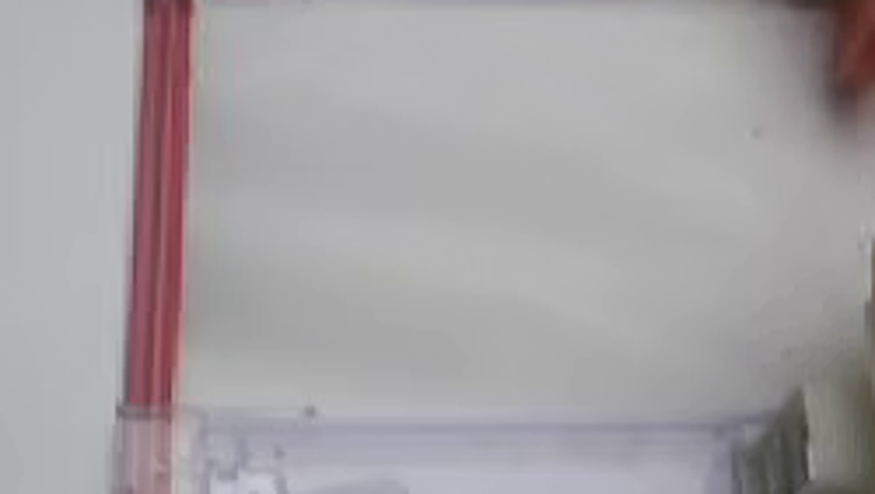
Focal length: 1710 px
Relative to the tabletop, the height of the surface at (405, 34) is 0.0 inches.
